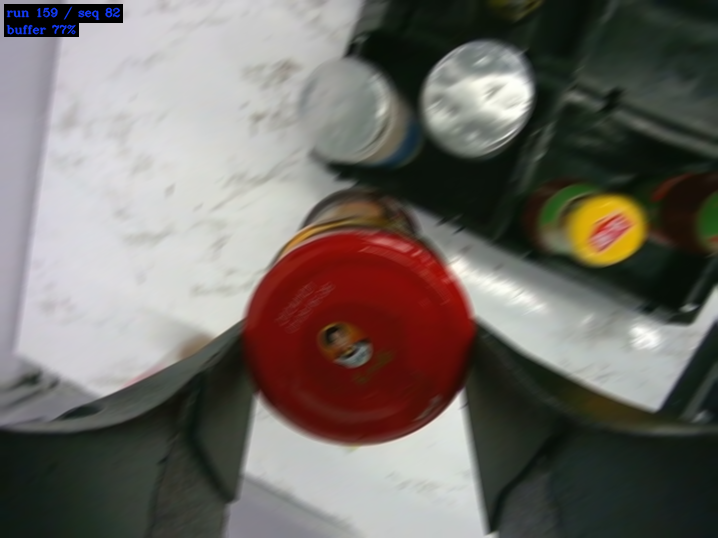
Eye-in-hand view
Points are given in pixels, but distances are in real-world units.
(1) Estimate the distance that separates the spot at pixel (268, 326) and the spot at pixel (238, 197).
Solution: About 0.365 m
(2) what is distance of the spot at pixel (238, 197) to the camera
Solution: About 0.457 m
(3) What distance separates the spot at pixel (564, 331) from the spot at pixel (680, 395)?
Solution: About 0.115 m
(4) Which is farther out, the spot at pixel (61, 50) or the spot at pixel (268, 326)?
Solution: The spot at pixel (61, 50)
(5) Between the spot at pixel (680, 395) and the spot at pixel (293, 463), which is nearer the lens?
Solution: The spot at pixel (680, 395)
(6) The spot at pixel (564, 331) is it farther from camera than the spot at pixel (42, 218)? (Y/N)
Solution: N
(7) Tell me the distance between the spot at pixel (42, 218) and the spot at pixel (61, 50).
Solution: About 0.192 m
